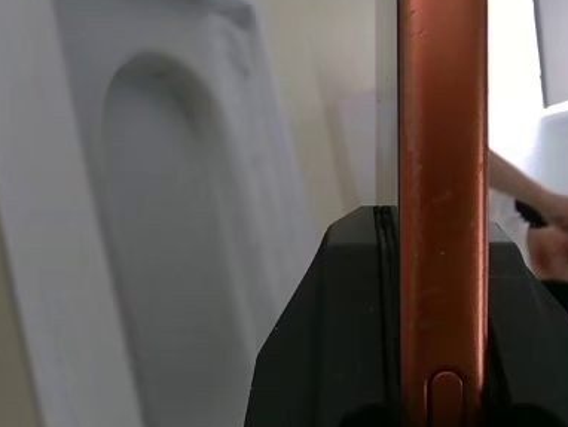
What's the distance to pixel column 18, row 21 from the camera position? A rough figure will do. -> 12 centimetres from the camera.
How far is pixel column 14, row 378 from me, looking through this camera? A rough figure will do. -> Estimated at 11 centimetres.
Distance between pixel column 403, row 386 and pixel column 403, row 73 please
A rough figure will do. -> Around 3 centimetres, point to point.
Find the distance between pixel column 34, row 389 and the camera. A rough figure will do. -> The camera is 11 centimetres from pixel column 34, row 389.
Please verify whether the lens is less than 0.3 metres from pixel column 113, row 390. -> Yes.
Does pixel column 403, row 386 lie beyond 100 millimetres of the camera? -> No.
